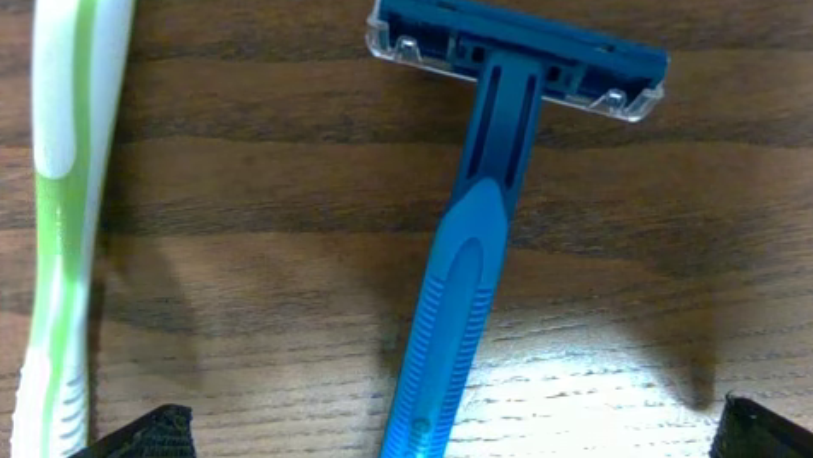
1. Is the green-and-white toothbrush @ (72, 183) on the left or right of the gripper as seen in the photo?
Left
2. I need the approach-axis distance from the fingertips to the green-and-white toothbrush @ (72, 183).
0.9 centimeters
